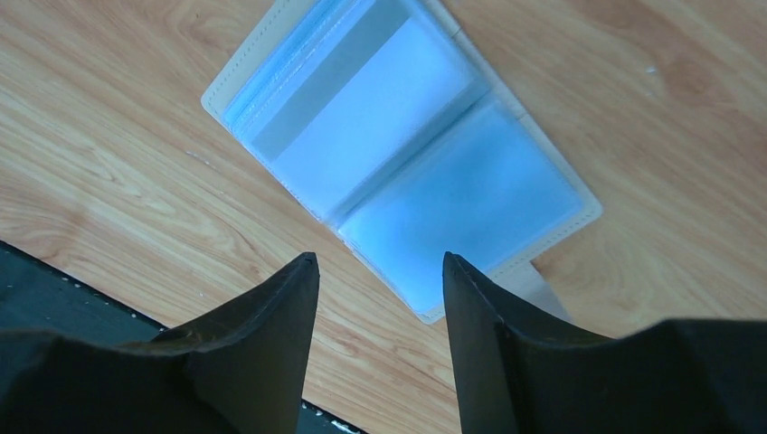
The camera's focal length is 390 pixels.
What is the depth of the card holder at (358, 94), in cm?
17.3
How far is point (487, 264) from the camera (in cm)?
18.5
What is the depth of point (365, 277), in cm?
20.9
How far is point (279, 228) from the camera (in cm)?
20.3
